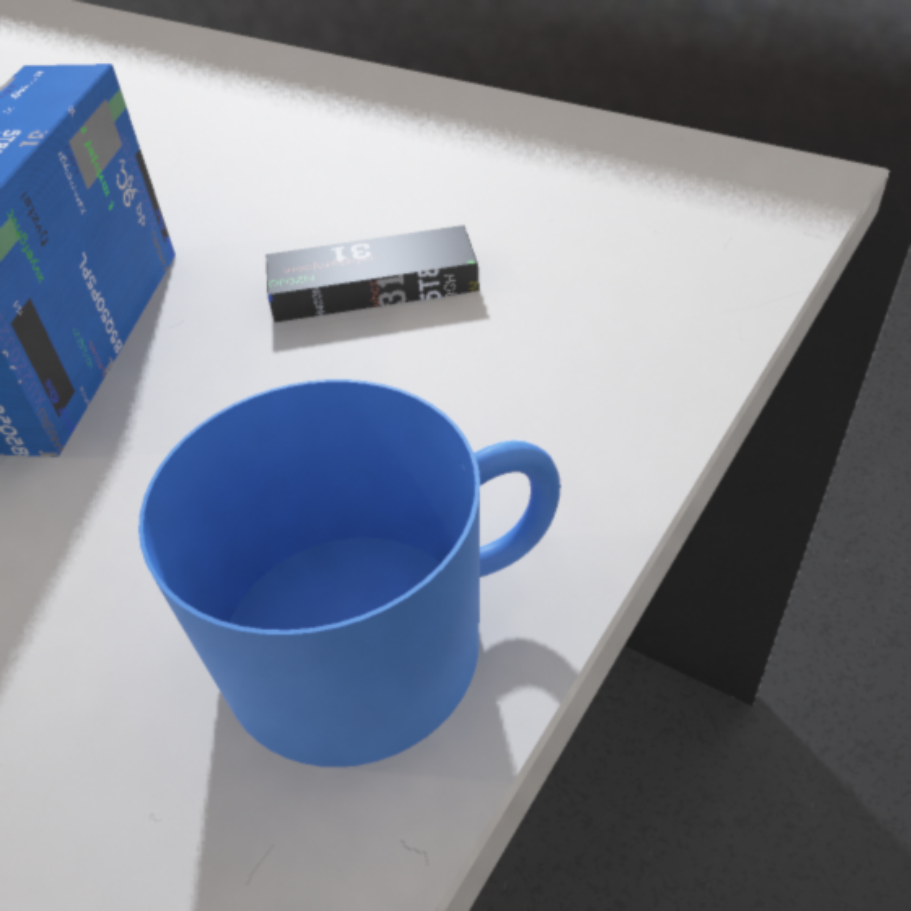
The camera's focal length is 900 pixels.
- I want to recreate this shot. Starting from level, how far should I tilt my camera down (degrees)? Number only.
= 45
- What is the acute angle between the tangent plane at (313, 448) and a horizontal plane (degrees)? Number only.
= 87
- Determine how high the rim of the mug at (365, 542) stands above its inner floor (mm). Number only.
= 74
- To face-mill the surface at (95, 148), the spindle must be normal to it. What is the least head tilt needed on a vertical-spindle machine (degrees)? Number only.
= 90
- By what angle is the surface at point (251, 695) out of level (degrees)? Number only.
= 87
